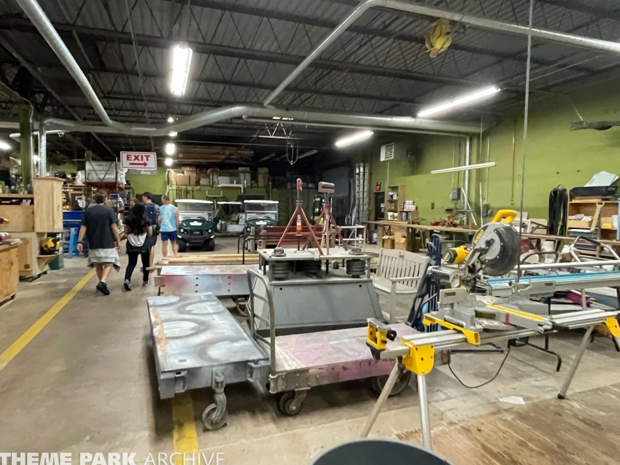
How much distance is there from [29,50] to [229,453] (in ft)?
27.0

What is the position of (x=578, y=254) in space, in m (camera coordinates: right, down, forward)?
(4.64, 0.37, 6.35)

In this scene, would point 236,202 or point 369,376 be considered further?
point 236,202

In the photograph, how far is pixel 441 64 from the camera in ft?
25.2

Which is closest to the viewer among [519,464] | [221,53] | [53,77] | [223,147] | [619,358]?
[519,464]

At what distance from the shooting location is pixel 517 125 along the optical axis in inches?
369

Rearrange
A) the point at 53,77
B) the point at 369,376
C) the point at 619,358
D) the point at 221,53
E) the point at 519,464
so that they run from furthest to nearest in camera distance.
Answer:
the point at 53,77, the point at 221,53, the point at 619,358, the point at 369,376, the point at 519,464

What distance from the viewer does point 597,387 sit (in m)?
3.30

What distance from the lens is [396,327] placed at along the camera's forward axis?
139 inches

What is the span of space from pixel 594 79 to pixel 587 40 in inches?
133

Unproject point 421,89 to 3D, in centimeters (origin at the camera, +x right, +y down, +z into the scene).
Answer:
(291, -374, 955)

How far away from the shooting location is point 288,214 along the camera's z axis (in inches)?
851

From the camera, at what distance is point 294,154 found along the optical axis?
19.0m

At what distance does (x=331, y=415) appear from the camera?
2.81 metres

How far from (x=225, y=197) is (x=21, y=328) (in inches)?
606

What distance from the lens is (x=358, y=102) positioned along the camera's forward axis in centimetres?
1082

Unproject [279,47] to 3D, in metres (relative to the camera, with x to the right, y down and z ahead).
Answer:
(-0.55, -3.36, 6.56)

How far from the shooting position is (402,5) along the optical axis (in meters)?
4.39

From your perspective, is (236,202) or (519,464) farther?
(236,202)

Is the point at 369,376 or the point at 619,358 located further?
the point at 619,358

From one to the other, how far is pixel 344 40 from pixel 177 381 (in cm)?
640

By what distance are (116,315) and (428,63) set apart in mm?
7515

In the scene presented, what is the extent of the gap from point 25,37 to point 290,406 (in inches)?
307
